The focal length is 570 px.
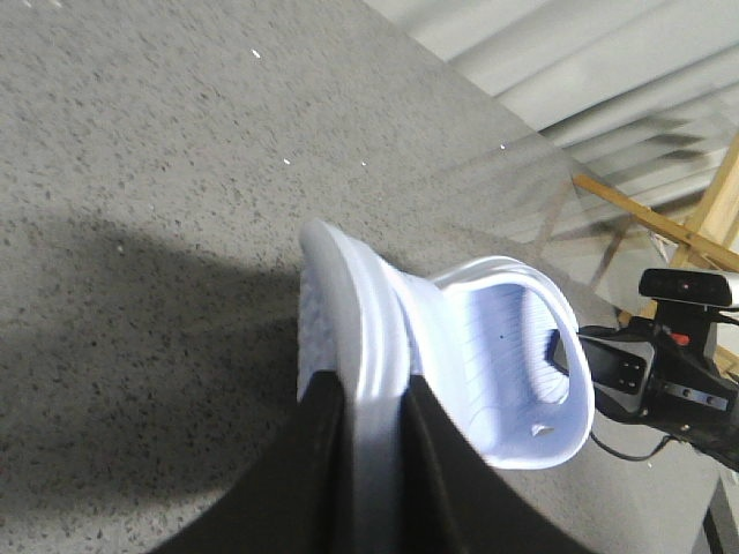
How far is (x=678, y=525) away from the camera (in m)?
0.814

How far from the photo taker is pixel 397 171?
452 mm

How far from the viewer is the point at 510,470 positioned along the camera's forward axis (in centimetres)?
45.8

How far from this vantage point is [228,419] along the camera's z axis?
252 millimetres

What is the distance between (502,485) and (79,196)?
20.7 cm

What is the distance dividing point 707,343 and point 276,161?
306mm

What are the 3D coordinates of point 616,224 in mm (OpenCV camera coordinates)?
(481, -58, 1120)

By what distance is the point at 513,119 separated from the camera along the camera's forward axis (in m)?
0.759

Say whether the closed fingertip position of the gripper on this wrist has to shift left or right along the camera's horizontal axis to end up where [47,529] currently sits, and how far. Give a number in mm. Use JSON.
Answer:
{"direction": "left", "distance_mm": 103}

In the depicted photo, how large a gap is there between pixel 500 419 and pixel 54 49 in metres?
0.259

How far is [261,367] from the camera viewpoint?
0.276 m

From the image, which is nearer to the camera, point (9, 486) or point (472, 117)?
point (9, 486)

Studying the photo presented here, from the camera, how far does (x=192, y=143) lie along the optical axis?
0.929ft

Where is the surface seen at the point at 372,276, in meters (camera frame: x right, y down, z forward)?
(0.000, 0.005, 0.118)

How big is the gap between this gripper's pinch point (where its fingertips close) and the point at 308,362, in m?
0.027

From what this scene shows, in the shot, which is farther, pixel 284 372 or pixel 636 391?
pixel 636 391

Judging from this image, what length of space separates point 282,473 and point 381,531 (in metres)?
0.026

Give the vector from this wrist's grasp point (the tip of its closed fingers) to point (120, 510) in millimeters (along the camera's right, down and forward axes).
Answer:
(-88, 58, 87)

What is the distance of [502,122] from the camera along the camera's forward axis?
717 mm

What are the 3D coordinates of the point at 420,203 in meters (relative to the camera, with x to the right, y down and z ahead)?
(0.042, -0.041, 0.467)

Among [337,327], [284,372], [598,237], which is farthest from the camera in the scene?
[598,237]

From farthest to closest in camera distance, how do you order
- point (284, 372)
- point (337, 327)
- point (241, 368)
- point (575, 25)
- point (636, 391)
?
point (575, 25)
point (636, 391)
point (284, 372)
point (241, 368)
point (337, 327)

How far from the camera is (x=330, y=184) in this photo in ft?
1.213

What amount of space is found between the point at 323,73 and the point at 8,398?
29.1 centimetres

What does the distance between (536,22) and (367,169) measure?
0.976 ft

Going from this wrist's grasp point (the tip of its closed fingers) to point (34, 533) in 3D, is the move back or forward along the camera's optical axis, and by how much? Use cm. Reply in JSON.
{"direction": "forward", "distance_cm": 6.4}

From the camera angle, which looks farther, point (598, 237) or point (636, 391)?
point (598, 237)
